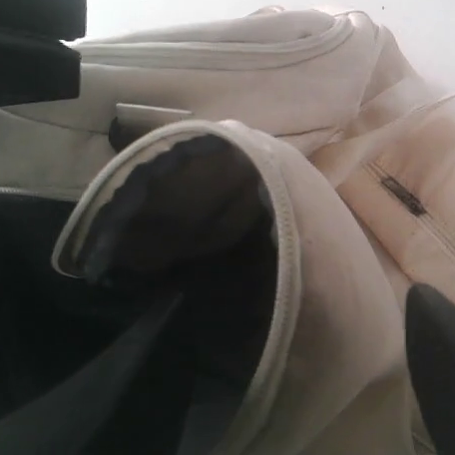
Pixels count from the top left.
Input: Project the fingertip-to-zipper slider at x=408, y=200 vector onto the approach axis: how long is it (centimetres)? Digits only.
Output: 22.9
